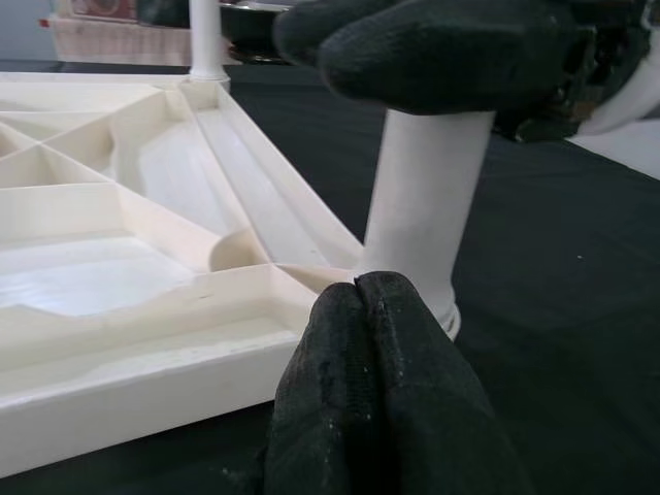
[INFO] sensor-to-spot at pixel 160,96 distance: 41.1 centimetres
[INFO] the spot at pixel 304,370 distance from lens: 6.6 centimetres
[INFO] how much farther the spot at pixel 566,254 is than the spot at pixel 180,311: 12.8 centimetres
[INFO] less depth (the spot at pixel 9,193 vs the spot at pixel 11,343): the spot at pixel 11,343
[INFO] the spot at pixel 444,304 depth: 17.9 centimetres
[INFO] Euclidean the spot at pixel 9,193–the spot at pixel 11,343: 11.1 centimetres
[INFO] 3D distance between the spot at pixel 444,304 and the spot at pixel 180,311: 11.5 centimetres
